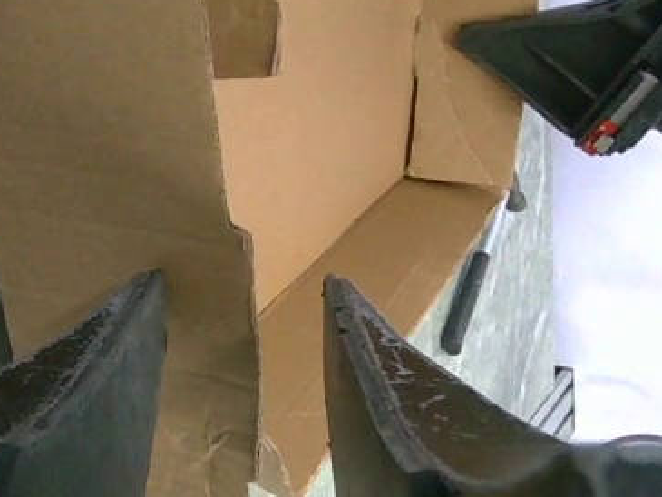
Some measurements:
I'm trying to figure out if pixel 657,476 or pixel 575,122 is closer to the camera. Which? Answer in a sentence.
Pixel 657,476 is the nearer one.
How far is pixel 661,376 from where the picture was taken? Tell me briefly.
Maybe 82 cm.
Pixel 657,476 is how far from pixel 356,93? Tell me briefly.
Around 35 cm, point to point.
